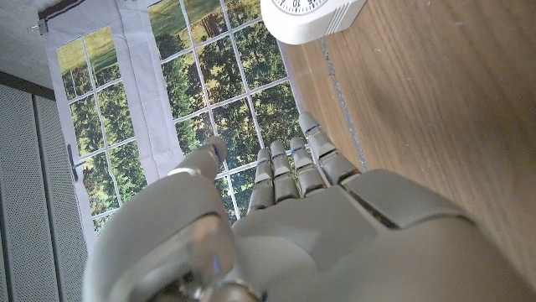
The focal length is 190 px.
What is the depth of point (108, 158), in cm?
64.8
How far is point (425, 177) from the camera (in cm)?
15.7
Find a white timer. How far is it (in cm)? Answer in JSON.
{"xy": [314, 17], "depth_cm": 17.2}
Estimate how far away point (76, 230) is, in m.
1.166
